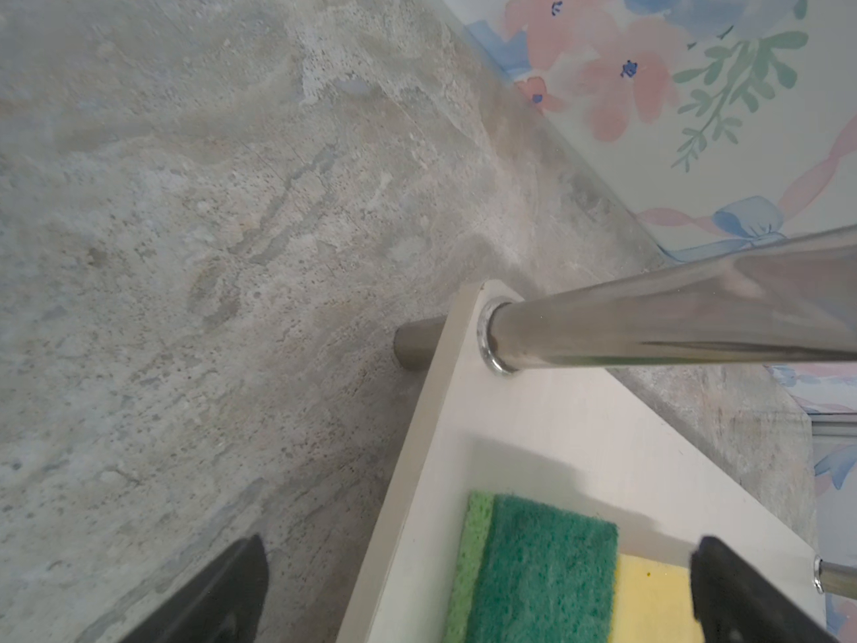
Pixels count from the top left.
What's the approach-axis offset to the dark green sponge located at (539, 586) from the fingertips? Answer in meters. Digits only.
0.033
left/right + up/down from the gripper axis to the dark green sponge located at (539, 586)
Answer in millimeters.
22 to the right, 58 down
